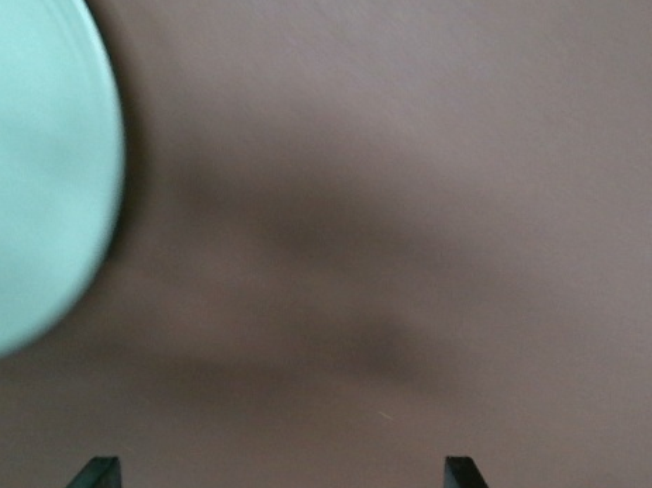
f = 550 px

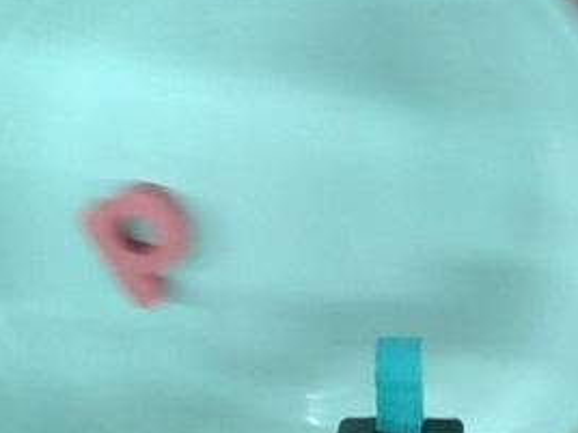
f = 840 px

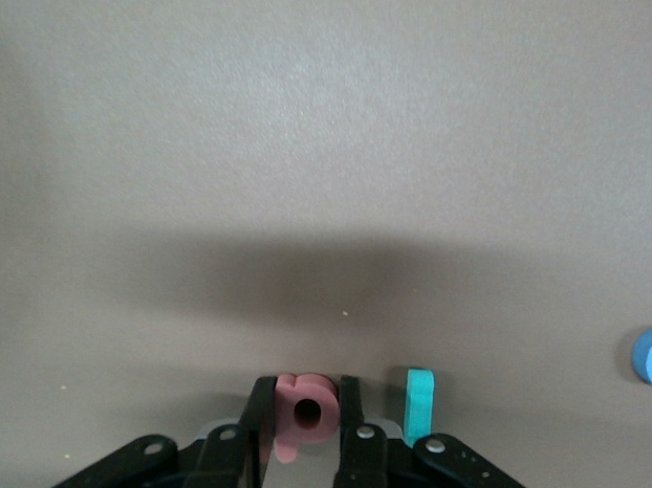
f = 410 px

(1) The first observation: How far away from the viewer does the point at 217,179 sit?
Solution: 223 millimeters
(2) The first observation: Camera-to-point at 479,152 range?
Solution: 220 millimeters
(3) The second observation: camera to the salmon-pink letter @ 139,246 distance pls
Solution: 238 millimeters
